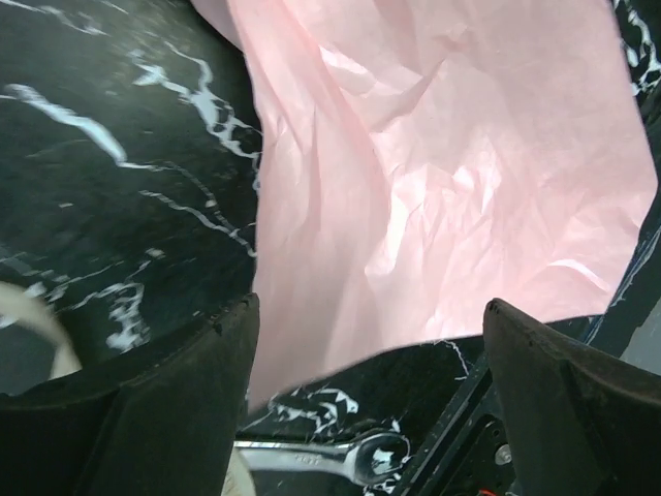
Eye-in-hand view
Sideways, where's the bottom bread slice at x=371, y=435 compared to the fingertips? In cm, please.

I can't tell, because I don't see any bottom bread slice.

